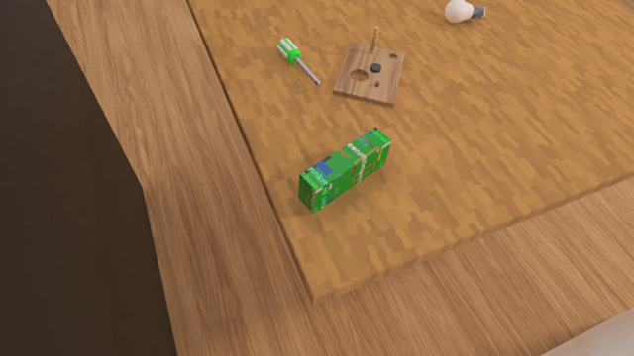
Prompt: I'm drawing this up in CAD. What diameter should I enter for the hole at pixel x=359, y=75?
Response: roughly 3.3 cm

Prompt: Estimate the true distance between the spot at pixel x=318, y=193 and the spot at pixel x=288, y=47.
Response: roughly 32.0 cm

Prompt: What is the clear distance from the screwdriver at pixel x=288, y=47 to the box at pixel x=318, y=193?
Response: roughly 14.8 cm

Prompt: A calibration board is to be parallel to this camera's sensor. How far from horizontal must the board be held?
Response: roughly 36 degrees

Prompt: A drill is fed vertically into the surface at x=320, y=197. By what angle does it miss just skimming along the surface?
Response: roughly 0 degrees

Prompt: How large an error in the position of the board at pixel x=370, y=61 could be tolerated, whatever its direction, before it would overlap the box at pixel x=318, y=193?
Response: roughly 10.5 cm

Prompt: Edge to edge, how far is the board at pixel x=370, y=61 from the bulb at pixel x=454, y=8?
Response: roughly 15.2 cm

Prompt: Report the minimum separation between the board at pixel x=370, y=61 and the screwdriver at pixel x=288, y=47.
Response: roughly 2.1 cm

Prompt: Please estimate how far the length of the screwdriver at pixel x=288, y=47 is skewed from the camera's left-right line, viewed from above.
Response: roughly 58 degrees

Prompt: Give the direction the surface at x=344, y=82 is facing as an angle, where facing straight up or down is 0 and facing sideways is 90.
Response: roughly 0 degrees

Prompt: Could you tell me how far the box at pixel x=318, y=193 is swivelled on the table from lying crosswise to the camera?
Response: roughly 40 degrees

